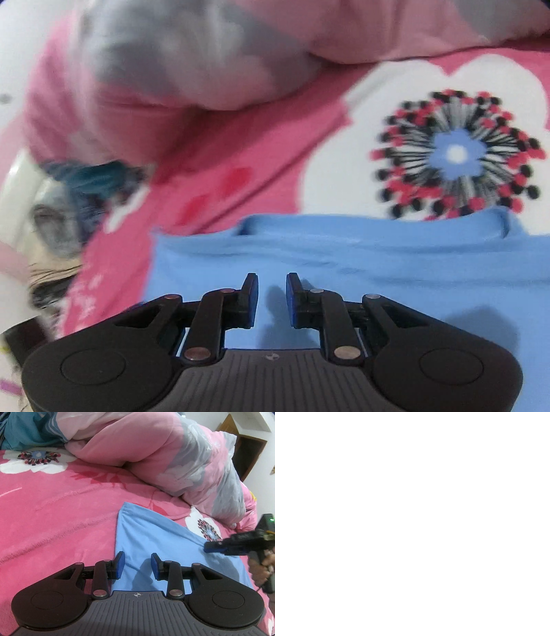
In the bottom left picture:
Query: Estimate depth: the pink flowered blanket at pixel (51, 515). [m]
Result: 0.142 m.
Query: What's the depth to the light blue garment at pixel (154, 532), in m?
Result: 0.217 m.
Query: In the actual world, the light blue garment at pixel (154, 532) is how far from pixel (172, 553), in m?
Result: 0.047 m.
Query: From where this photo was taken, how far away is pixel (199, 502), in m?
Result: 0.442 m.
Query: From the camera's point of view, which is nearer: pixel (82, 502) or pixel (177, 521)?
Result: Pixel (82, 502).
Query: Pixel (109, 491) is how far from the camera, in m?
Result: 0.255 m.
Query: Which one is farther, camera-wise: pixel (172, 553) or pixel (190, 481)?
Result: Pixel (190, 481).
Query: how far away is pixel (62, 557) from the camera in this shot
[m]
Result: 0.114 m.
